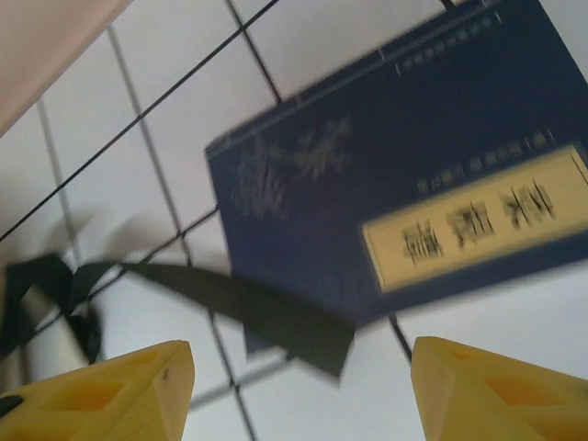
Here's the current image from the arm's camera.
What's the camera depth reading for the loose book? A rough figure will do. 7 inches.
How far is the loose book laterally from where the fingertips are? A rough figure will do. 2 inches to the right.
